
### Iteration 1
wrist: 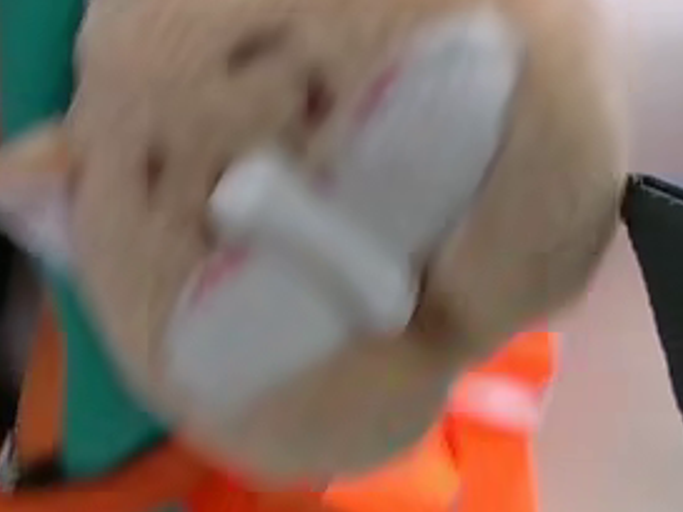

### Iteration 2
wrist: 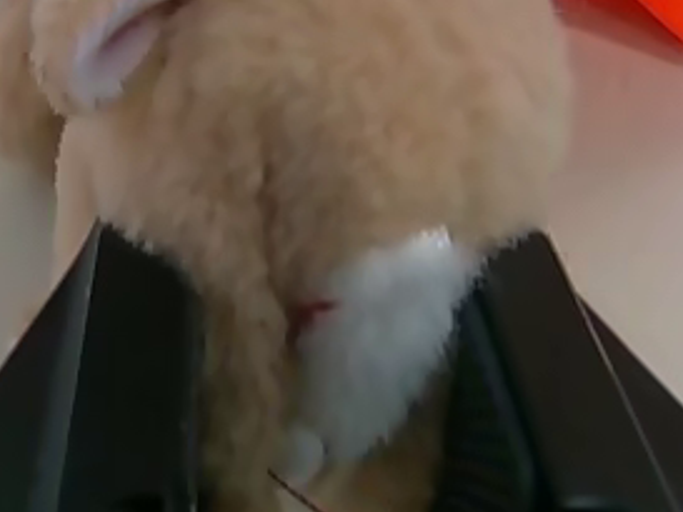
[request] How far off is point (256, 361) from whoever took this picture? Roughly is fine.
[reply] The photo places point (256, 361) at a depth of 0.07 metres.
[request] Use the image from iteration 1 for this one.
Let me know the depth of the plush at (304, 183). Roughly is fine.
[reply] The plush at (304, 183) appears at a camera distance of 0.10 metres.
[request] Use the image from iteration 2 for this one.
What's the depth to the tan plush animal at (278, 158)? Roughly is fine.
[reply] The depth at the tan plush animal at (278, 158) is 0.07 metres.
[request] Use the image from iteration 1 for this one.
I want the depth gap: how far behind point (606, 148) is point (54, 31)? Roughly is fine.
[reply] Along the optical axis, point (54, 31) is offset behind point (606, 148) by 0.02 metres.
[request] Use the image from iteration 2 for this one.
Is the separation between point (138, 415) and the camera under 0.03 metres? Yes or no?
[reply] No
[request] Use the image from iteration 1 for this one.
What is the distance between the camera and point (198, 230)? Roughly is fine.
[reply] The distance between the camera and point (198, 230) comes out to 0.11 metres.
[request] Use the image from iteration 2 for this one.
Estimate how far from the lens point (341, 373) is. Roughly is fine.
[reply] The camera sees point (341, 373) at a depth of 0.07 metres.
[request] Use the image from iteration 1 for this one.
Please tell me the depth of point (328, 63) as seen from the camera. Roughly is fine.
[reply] From the lens, point (328, 63) is about 0.10 metres away.
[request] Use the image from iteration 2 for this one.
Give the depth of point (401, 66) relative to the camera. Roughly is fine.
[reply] Seen from the camera, point (401, 66) lies at a depth of 0.07 metres.
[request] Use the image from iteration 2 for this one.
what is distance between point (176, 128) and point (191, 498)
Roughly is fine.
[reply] The distance of point (176, 128) from point (191, 498) is about 0.03 metres.
